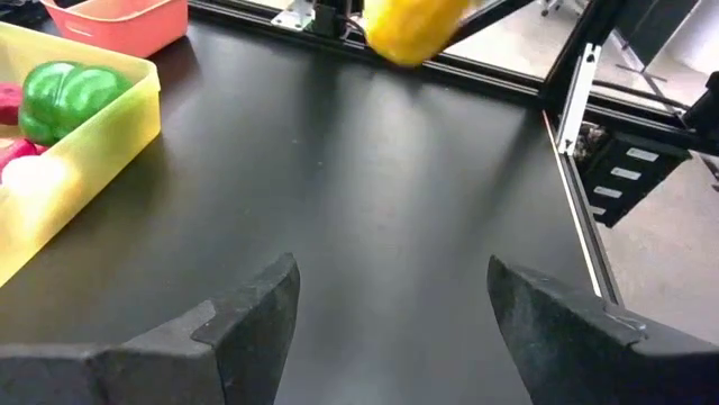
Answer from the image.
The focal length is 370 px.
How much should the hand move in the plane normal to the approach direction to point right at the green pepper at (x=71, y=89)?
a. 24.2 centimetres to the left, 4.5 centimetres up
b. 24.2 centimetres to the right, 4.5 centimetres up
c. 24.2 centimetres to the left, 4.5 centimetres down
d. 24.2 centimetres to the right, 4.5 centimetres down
a.

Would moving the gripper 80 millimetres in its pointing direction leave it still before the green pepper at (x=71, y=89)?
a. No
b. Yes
b.

